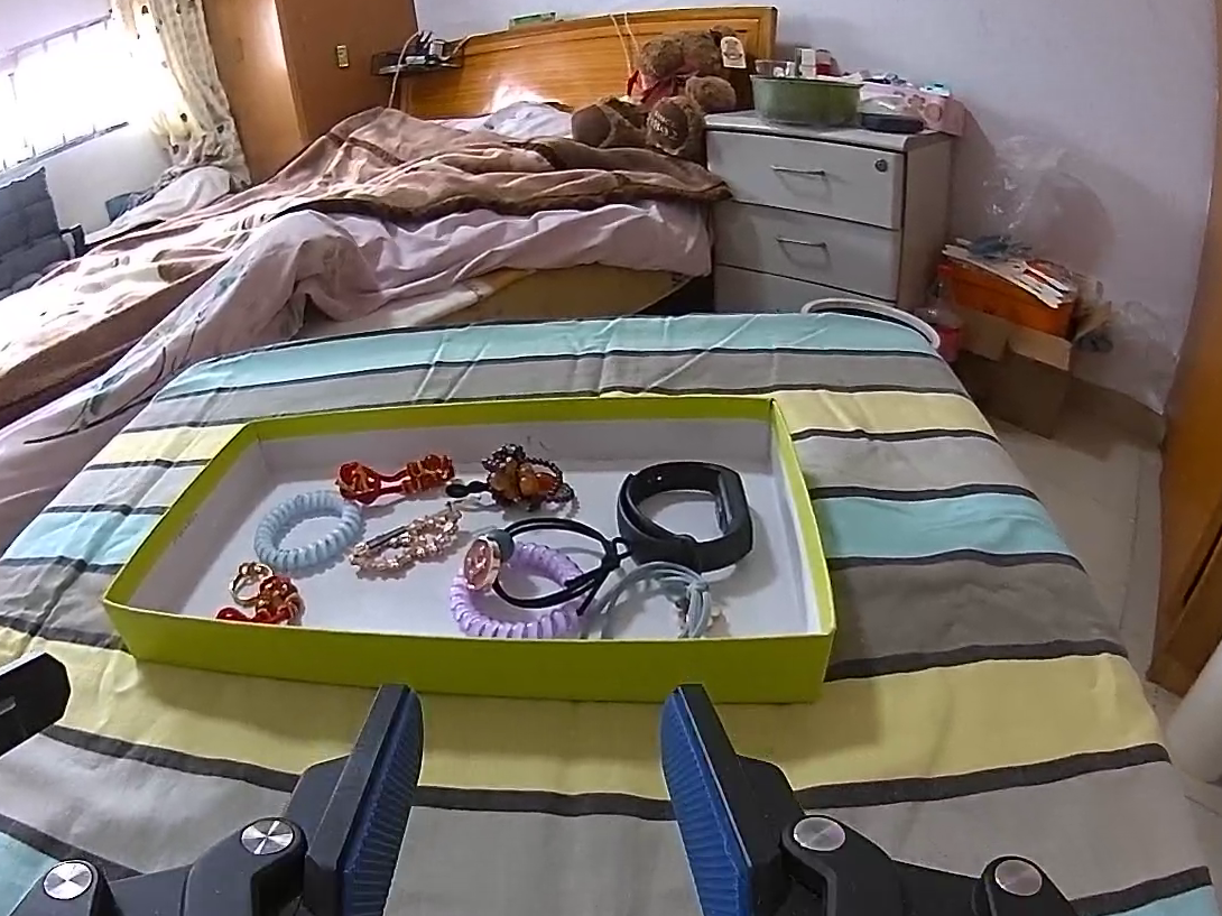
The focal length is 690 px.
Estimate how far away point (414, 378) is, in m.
0.44
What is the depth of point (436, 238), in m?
0.98
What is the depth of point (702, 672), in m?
0.21
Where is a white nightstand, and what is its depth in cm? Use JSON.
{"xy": [831, 211], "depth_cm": 104.7}
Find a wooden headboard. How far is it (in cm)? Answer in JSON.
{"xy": [582, 59], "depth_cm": 163.2}
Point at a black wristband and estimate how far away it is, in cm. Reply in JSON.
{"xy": [650, 545], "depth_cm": 26.3}
